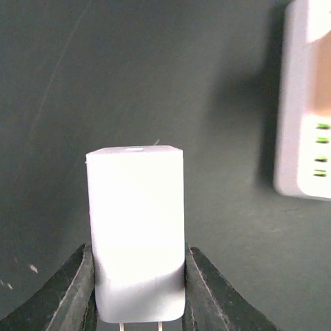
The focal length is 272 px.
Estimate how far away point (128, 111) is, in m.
0.20
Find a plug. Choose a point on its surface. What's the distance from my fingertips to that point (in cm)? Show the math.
Where the fingertips would meet: at (141, 261), depth ≈ 9.6 cm
Plug: at (136, 227), depth ≈ 8.1 cm
Ahead = object depth − fingertip depth = 8.1 − 9.6 = -1.5 cm
Right of the fingertips ≈ -0.2 cm
Down from the fingertips ≈ -1.5 cm
Distance = √(ahead² + right² + down²) = √((-1.5)² + (-0.2)² + (-1.5)²) = 2.1 cm
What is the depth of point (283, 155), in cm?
19.6
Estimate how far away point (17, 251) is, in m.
0.19
